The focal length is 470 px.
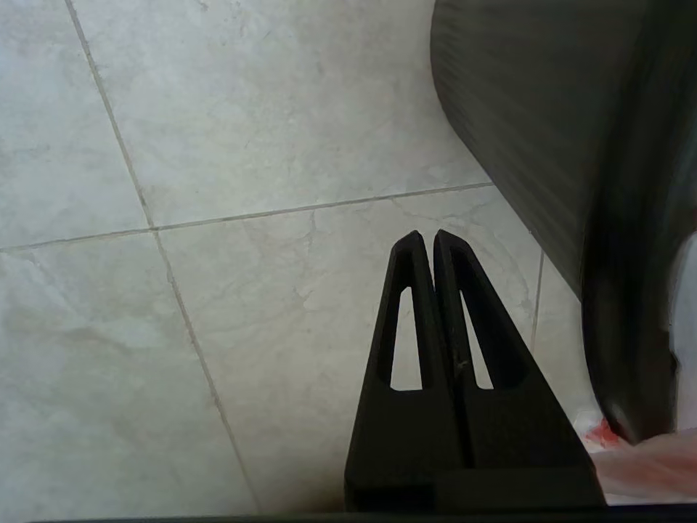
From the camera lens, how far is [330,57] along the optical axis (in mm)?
309

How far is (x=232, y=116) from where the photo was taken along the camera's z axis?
32.3 centimetres

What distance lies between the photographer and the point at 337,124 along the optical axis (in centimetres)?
33.1

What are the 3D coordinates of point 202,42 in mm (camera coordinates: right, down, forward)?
(-88, -134, 299)

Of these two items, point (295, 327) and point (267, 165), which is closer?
point (267, 165)

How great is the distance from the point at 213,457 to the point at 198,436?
3.3 centimetres

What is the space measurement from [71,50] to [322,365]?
0.975ft

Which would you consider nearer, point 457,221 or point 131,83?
point 131,83

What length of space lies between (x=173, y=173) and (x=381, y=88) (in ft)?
0.51

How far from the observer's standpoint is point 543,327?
44.5 centimetres

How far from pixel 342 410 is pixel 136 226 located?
255 millimetres

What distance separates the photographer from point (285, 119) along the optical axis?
12.86 inches

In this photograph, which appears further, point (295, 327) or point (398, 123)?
point (295, 327)

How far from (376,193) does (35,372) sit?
31.7cm

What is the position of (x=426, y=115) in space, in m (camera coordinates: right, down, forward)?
(0.056, -0.104, 0.333)

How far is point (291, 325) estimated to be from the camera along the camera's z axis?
1.354 feet

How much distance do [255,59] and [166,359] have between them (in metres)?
0.26

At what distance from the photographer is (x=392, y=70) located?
316 millimetres

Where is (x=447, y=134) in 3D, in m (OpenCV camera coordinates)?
(0.073, -0.093, 0.341)

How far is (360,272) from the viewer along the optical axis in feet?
1.29

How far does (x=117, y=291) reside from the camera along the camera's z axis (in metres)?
0.38
